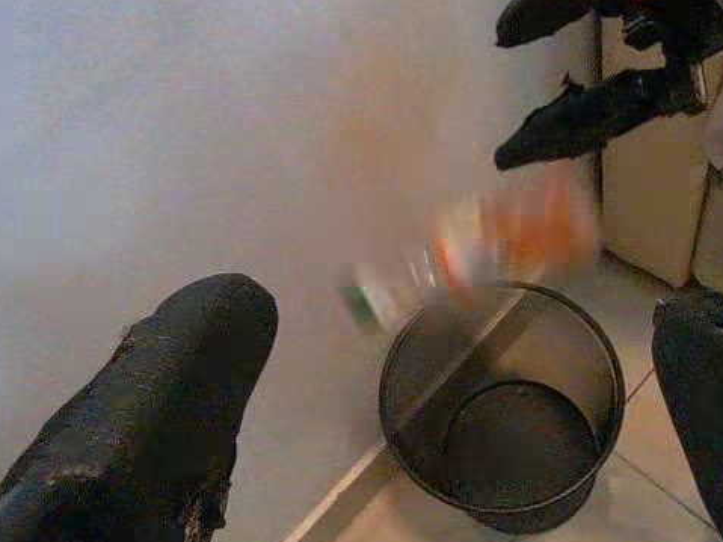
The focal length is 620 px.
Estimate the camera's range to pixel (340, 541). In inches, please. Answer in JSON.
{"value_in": 33.9}
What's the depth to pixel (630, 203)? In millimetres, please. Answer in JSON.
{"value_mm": 834}
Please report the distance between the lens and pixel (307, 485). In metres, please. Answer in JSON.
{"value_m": 0.772}
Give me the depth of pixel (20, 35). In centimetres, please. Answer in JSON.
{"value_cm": 31.7}
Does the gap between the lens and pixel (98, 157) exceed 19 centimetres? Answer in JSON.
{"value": true}
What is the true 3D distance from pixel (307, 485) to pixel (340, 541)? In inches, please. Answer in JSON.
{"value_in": 5.7}
